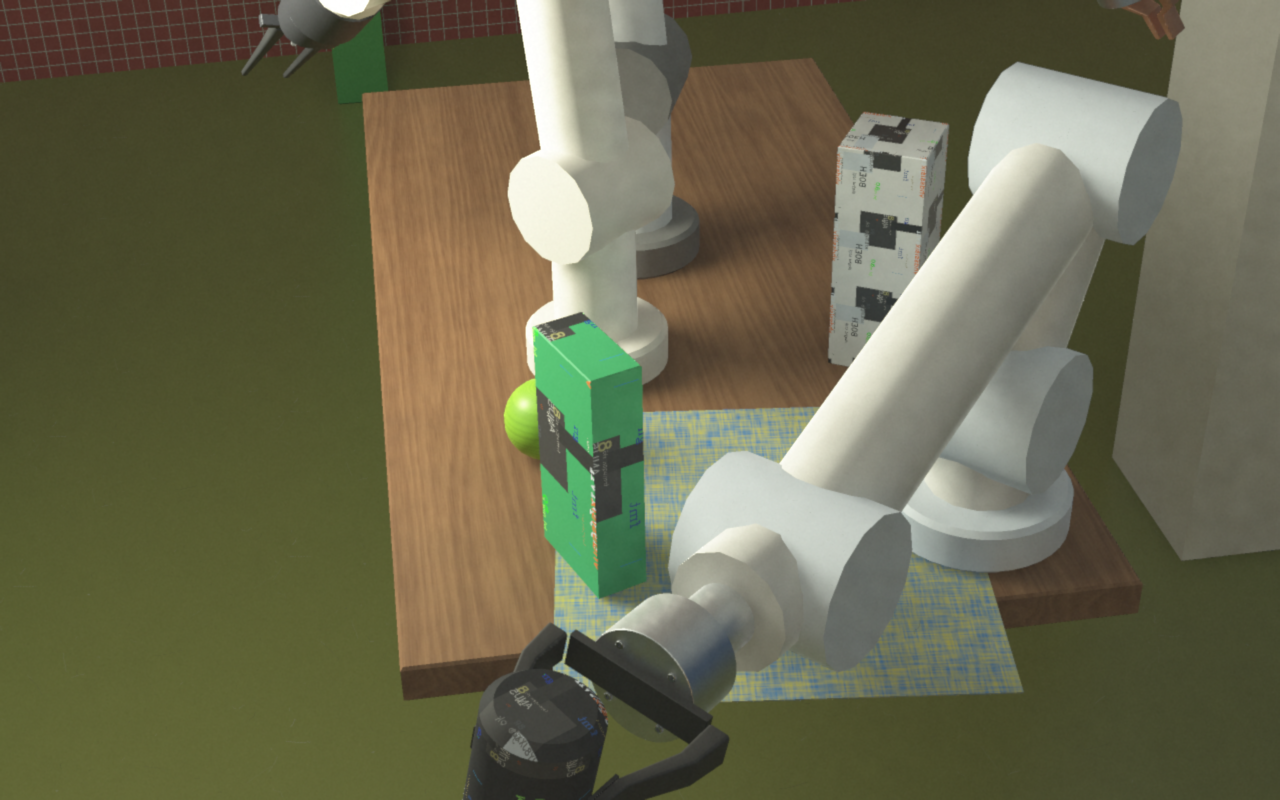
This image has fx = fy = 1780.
more distant: the spot at (285, 234) or the spot at (545, 451)	spot at (285, 234)
depth to the box at (882, 222) (centimeters)	136
the spot at (977, 342) camera depth (centimeters)	109
